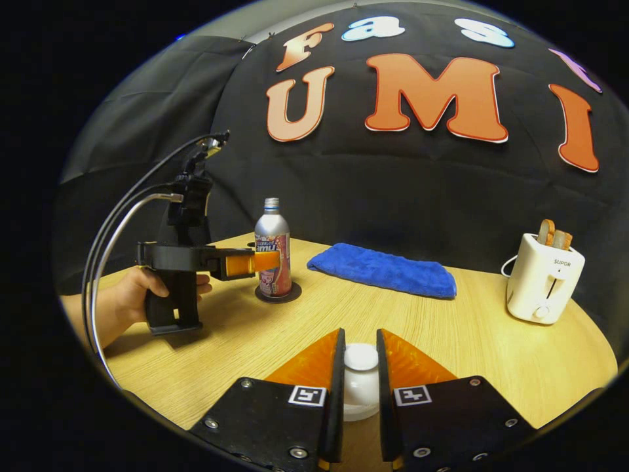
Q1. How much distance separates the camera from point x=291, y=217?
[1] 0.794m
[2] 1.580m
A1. [1]

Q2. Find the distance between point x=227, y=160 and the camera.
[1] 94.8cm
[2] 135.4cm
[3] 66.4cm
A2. [1]

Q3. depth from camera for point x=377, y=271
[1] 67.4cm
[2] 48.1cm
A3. [2]

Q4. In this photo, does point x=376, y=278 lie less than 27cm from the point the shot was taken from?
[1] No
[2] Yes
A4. [1]

